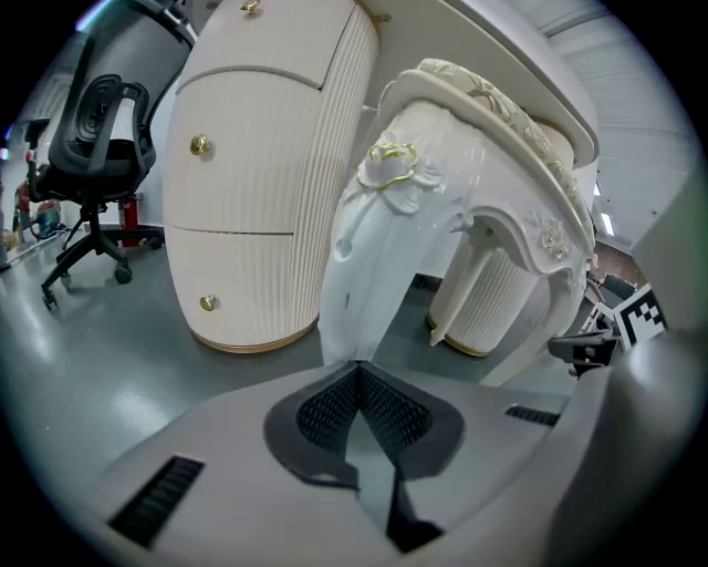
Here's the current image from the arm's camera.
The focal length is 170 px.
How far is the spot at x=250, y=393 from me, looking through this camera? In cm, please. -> I'd say 6.4 cm.
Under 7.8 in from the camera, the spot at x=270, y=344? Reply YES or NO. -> NO
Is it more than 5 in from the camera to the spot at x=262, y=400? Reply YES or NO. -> NO
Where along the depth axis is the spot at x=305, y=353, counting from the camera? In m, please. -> The spot at x=305, y=353 sits about 0.342 m away.
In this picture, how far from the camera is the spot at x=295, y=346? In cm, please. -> 35.5 cm, roughly.
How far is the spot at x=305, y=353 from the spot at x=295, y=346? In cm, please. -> That's roughly 3.2 cm.
